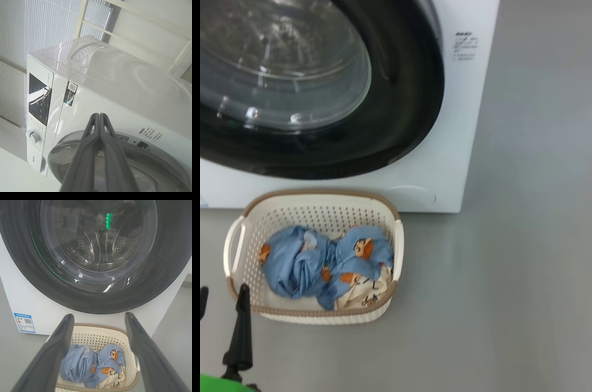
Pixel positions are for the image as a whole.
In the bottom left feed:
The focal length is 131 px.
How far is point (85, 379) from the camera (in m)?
0.459
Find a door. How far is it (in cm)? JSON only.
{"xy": [167, 267], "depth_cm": 35.7}
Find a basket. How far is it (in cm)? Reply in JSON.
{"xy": [97, 333], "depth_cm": 54.4}
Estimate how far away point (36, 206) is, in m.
0.309
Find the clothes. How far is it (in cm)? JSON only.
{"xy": [92, 365], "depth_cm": 47.4}
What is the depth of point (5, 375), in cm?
45.4
